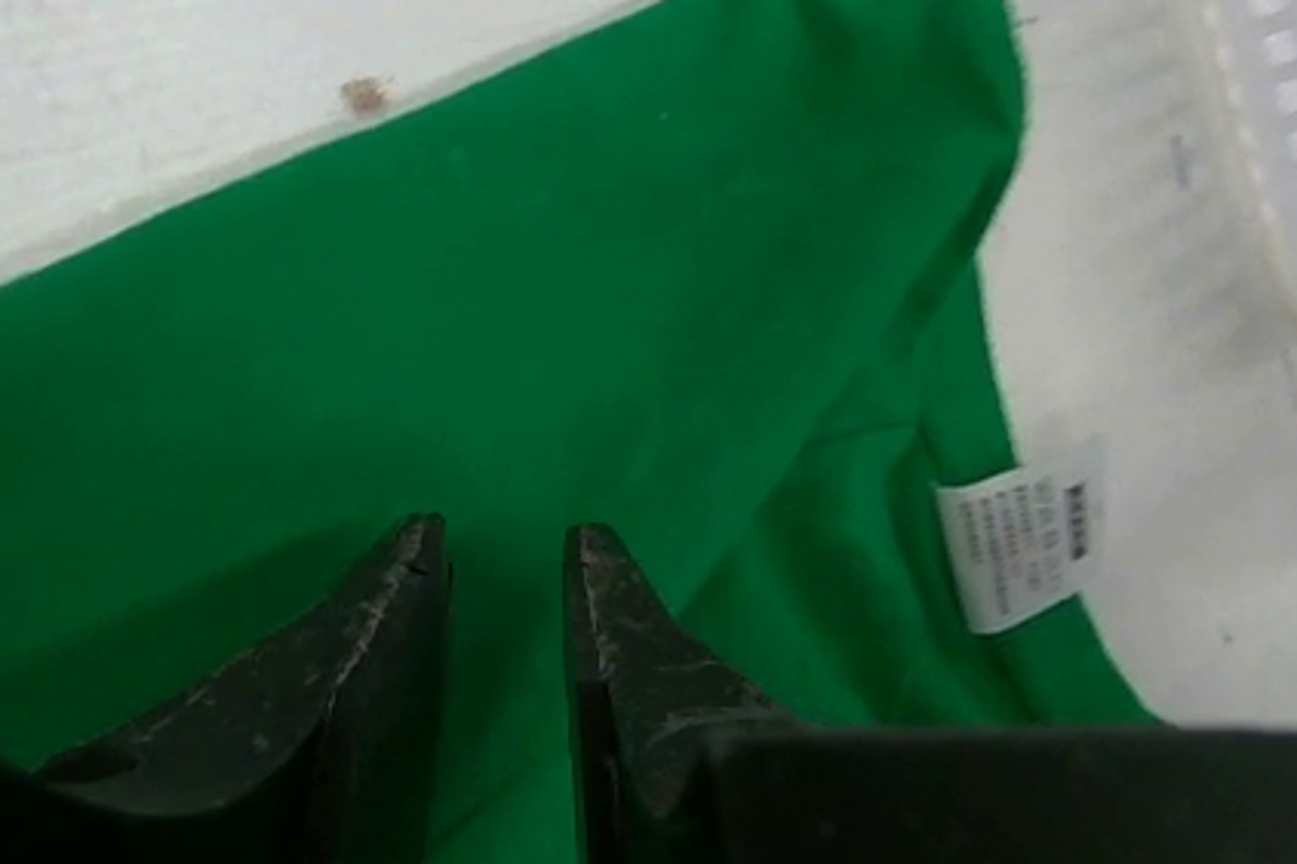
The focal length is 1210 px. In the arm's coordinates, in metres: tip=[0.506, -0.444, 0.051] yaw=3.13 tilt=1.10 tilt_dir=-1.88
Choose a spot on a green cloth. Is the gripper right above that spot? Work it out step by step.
Green cloth: at (646, 287)
Going straight down, the gripper lands at: (502, 550)
Error right in the image ≈ 0.035 m
Error up in the image ≈ 0.041 m
Image right, in the arm's axes = (cos(yaw), sin(yaw)) = (cos(3.13), sin(3.13)) = (-1.000, 0.012)
Image up, in the arm's axes = (-sin(yaw), cos(yaw)) = (-0.012, -1.000)
Move = error right * image right + error up * image up = 0.035 * (-1.000, 0.012) + 0.041 * (-0.012, -1.000) = (-0.035, -0.041) m
New position = tip + move = (0.506, -0.444) + (-0.035, -0.041) = (0.471, -0.485) m
Distance to move = sqrt((-0.035)^2 + (-0.041)^2) = 0.054 m
Lined up (within 0.02 m)? 0.054 >= 0.02, so no
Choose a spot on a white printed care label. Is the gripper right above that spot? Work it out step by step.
White printed care label: at (1021, 527)
Going straight down, the gripper lands at: (502, 550)
Error right in the image ≈ 0.112 m
Error up in the image ≈ 0.006 m
Image right, in the arm's axes = (cos(yaw), sin(yaw)) = (cos(3.13), sin(3.13)) = (-1.000, 0.012)
Image up, in the arm's axes = (-sin(yaw), cos(yaw)) = (-0.012, -1.000)
Move = error right * image right + error up * image up = 0.112 * (-1.000, 0.012) + 0.006 * (-0.012, -1.000) = (-0.112, -0.005) m
New position = tip + move = (0.506, -0.444) + (-0.112, -0.005) = (0.394, -0.449) m
Distance to move = sqrt((-0.112)^2 + (-0.005)^2) = 0.112 m
Lined up (within 0.02 m)? 0.112 >= 0.02, so no
